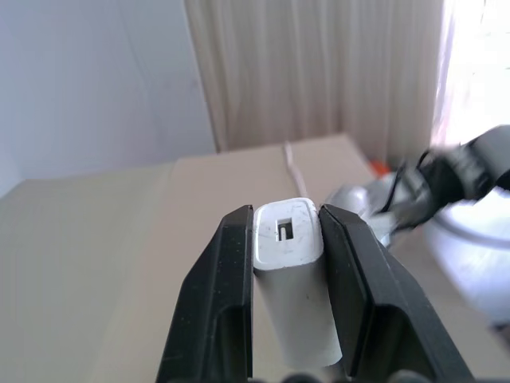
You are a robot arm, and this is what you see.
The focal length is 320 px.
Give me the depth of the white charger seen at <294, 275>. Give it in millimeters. 82 mm
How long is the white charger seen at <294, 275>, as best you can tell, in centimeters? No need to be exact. 5 cm
